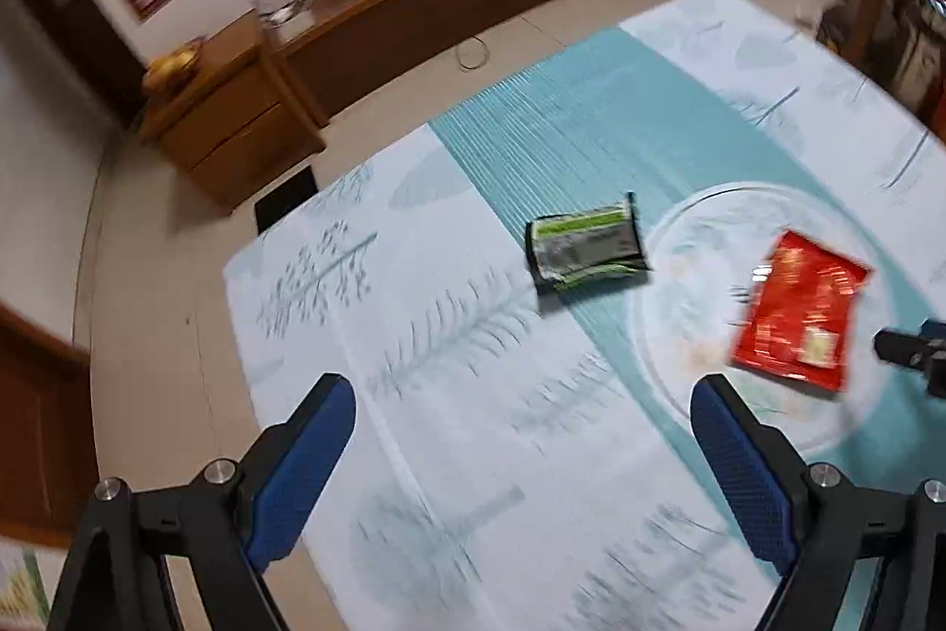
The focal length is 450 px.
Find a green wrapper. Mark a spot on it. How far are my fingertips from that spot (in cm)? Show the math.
Where the fingertips would meet: at (516, 375), depth ~ 13.1 cm
Green wrapper: at (584, 245), depth ~ 29.9 cm
Ahead = object depth - fingertip depth = 29.9 - 13.1 = 16.8 cm
Right of the fingertips ~ 4.5 cm
Down from the fingertips ~ -4.4 cm
Total distance = sqrt(ahead**2 + right**2 + down**2) = sqrt(16.8**2 + 4.5**2 + (-4.4)**2) = 17.9 cm
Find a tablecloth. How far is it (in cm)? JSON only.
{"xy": [462, 421], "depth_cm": 27.4}
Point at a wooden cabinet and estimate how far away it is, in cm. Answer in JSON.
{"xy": [234, 114], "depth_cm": 113.1}
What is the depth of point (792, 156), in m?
0.32
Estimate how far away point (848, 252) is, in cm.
27.3
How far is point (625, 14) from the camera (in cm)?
149.6
